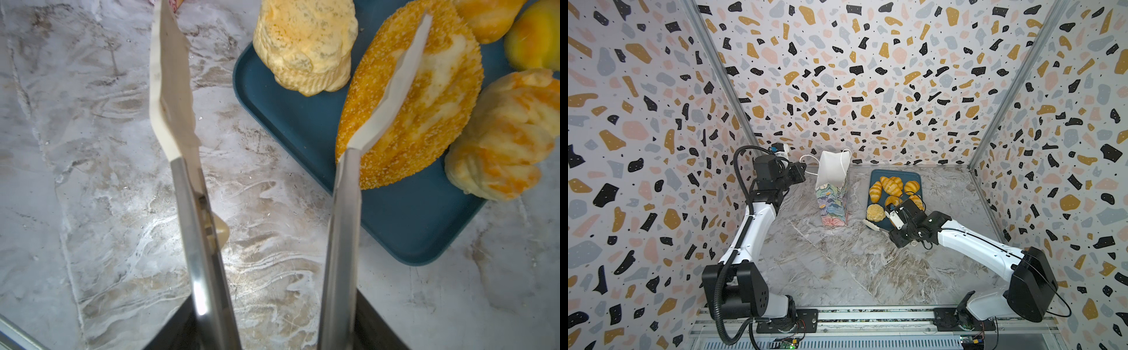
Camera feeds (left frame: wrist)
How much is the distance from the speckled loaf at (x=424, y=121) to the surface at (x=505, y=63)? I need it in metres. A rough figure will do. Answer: 0.16 metres
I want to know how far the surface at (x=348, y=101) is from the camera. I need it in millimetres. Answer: 175 millimetres
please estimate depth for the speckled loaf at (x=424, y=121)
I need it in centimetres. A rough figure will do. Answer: 14 centimetres
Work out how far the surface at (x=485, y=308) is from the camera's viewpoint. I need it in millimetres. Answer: 210 millimetres
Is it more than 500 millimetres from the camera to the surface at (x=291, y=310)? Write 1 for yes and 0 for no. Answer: 0
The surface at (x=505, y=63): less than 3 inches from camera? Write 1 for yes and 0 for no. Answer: 0
